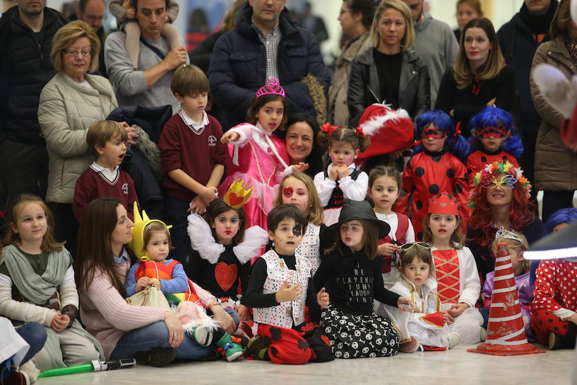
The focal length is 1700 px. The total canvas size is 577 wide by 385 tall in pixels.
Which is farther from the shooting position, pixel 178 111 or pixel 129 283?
pixel 178 111

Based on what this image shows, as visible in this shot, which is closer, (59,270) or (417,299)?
(59,270)

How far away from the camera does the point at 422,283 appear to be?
504 inches

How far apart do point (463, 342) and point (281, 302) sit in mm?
2194

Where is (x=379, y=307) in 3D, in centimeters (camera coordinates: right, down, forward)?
(67, 85, 1252)

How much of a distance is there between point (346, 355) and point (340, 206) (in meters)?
2.28

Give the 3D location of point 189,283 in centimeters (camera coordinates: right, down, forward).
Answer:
(-68, 63, 1176)

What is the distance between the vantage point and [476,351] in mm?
11914

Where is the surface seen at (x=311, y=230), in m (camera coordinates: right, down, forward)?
(0.17, 0.29, 12.73)

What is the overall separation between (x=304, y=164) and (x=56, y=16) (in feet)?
7.85

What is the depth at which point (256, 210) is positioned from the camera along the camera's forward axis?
1359 centimetres

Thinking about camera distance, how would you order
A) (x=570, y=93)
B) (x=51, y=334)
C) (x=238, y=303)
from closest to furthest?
(x=570, y=93) < (x=51, y=334) < (x=238, y=303)

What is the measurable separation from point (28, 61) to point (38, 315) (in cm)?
366

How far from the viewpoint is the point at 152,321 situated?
422 inches

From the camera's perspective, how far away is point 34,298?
10.5 metres

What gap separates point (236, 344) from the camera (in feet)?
36.9

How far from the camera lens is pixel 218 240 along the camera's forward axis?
1237 cm

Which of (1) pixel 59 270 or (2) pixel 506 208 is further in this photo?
(2) pixel 506 208

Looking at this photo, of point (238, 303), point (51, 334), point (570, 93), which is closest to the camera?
point (570, 93)

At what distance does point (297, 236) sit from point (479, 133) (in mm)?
3541

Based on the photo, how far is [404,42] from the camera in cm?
1543

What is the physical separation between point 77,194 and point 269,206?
1992 millimetres

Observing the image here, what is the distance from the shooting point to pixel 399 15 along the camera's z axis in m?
15.2
